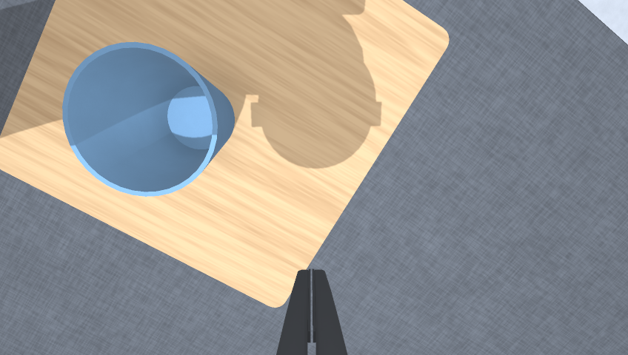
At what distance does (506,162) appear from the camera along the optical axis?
0.314m

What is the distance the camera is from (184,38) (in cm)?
28.4

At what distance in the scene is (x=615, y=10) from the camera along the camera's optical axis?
1063mm

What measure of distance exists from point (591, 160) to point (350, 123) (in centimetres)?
23.8

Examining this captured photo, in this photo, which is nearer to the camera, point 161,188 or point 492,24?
point 161,188

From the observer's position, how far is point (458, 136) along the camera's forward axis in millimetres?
308

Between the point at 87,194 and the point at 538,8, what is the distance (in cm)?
44.7

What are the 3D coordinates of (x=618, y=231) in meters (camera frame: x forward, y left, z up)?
(0.331, -0.310, -0.055)

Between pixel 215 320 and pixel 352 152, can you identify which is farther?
pixel 215 320

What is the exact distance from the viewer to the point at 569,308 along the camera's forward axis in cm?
34.8

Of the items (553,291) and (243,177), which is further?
(553,291)

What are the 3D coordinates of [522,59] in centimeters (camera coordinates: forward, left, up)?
(29.5, -18.9, 10.7)

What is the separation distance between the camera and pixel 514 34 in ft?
0.952

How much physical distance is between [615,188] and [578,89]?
0.360 ft

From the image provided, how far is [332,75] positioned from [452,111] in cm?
11.6

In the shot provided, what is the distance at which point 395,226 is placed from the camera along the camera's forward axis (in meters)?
0.324

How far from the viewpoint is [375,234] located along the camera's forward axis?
326mm
